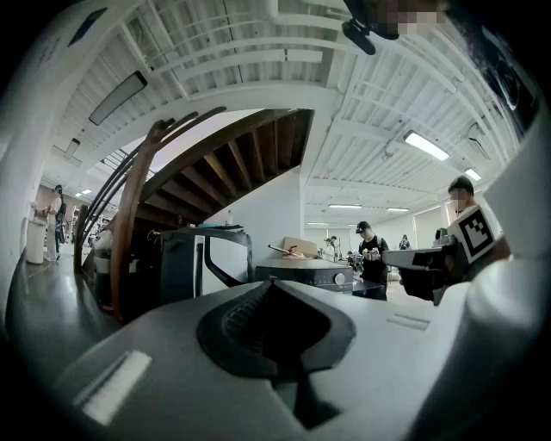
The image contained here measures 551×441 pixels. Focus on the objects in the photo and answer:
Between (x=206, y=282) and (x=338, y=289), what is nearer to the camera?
(x=338, y=289)

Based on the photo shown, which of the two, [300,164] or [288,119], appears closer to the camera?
[288,119]

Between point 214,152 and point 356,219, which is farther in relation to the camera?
point 356,219

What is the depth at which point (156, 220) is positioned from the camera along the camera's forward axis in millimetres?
1361

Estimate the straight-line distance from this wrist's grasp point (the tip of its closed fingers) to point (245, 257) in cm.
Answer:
98.2

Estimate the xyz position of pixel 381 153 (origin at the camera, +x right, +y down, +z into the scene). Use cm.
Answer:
(218.6, -130.5, 198.4)

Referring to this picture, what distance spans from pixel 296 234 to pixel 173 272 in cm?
191.7

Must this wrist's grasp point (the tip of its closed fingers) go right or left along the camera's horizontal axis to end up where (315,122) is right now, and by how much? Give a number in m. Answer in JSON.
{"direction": "right", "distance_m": 0.521}

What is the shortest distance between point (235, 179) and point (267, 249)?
4.161ft

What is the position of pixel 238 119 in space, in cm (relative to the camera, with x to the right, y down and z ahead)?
(-35.6, -107.1, 117.4)

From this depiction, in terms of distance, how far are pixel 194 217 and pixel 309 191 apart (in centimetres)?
313.3

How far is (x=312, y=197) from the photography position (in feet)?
13.907

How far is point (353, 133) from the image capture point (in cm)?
145.8

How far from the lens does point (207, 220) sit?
87.21 inches

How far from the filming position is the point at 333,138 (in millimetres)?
1839

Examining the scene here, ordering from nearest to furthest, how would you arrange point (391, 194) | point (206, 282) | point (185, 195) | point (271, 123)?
point (206, 282) → point (271, 123) → point (185, 195) → point (391, 194)

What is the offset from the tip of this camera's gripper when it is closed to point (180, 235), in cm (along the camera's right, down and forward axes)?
(-68.1, 6.8, 72.8)

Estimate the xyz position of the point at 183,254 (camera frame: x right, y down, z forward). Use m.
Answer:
(-0.632, 0.255, 0.812)

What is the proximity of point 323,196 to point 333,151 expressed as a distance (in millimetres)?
2094

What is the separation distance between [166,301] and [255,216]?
177.1 centimetres

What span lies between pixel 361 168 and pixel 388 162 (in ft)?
2.133

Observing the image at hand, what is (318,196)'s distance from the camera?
4148 millimetres

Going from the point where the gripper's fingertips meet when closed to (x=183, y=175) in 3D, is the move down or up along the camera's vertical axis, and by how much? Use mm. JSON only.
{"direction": "up", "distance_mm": 509}

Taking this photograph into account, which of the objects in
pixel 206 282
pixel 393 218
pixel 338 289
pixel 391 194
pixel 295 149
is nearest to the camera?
pixel 338 289

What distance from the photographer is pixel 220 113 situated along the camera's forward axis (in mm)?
1163

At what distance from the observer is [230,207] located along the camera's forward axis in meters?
2.284

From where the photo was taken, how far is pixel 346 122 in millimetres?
1409
